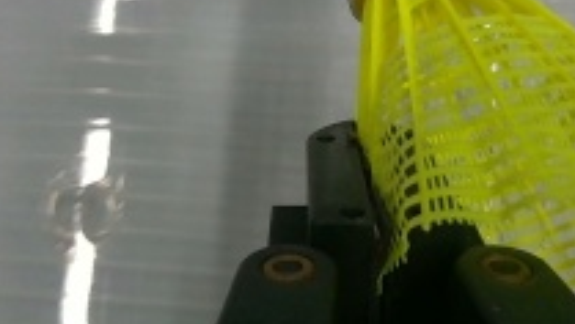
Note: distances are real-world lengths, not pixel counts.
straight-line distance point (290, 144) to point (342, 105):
2.0 cm.
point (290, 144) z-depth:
18.5 cm.
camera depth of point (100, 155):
18.7 cm.
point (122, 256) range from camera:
18.5 cm.
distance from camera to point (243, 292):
7.0 cm.
